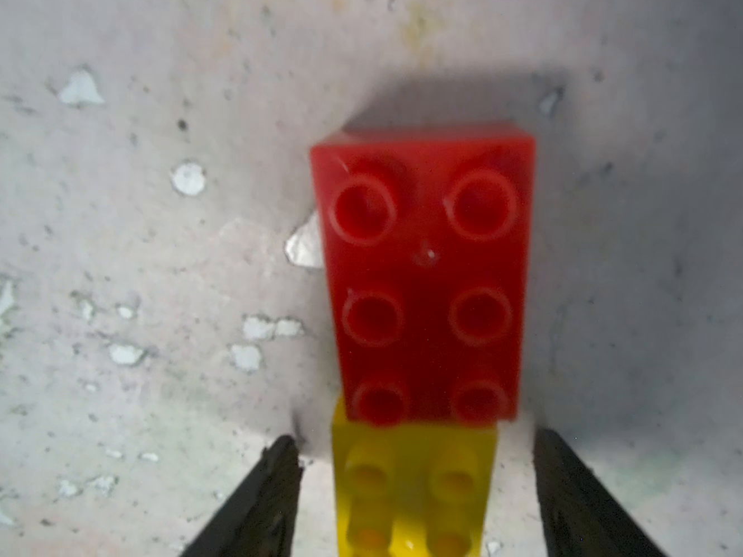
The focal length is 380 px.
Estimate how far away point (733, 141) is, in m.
0.069
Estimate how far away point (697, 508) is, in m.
0.100
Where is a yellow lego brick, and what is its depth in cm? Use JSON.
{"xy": [411, 471], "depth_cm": 7.4}
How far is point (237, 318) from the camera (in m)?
0.087
